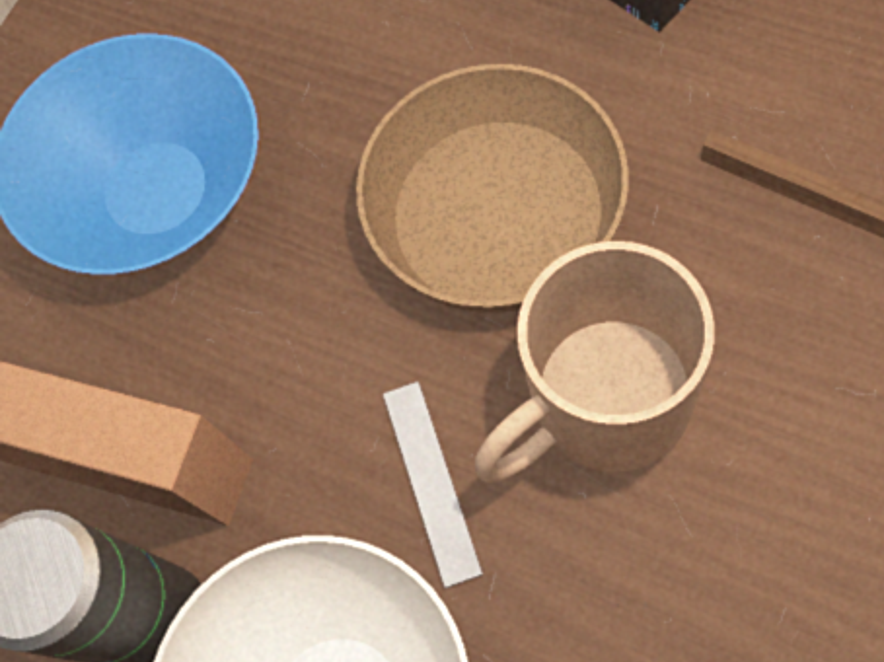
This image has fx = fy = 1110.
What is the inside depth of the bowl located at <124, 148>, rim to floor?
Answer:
4 centimetres
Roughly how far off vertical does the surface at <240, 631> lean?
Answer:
37°
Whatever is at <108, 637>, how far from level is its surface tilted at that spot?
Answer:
90°
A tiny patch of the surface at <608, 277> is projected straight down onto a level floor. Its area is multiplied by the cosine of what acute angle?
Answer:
89°
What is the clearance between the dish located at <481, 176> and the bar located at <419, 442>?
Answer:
4 centimetres
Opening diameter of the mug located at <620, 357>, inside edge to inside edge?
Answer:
8 centimetres
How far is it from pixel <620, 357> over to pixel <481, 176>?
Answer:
13 centimetres
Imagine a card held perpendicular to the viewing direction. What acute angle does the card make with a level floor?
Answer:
23°
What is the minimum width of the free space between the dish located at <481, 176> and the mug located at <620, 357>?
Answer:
1 centimetre
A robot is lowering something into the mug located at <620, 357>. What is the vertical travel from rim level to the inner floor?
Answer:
8 centimetres
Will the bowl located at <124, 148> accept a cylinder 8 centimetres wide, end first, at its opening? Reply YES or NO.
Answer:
YES
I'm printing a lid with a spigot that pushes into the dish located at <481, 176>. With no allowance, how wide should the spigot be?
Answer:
13 centimetres
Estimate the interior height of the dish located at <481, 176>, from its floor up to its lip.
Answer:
4 centimetres
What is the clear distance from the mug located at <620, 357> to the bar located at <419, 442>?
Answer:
3 centimetres
